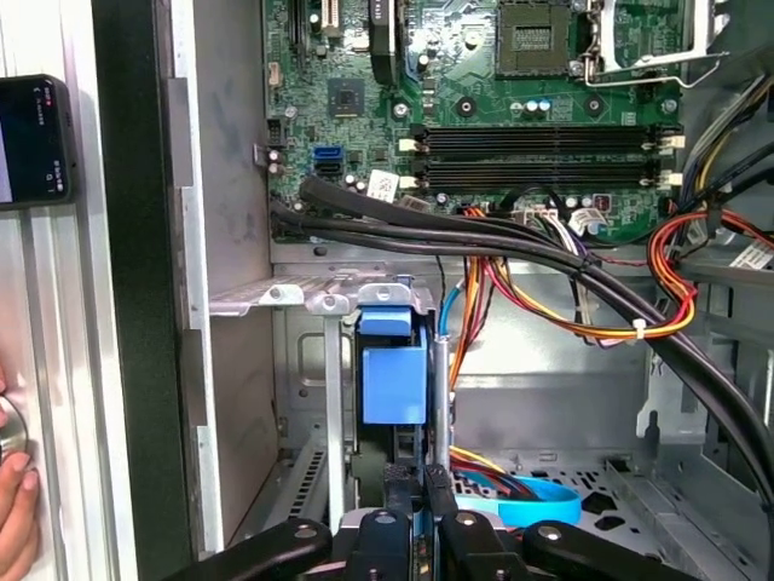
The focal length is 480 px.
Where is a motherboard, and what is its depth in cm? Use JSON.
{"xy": [428, 105], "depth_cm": 28.6}
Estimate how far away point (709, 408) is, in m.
0.204
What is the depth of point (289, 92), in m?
0.290
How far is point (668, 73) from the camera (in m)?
0.270
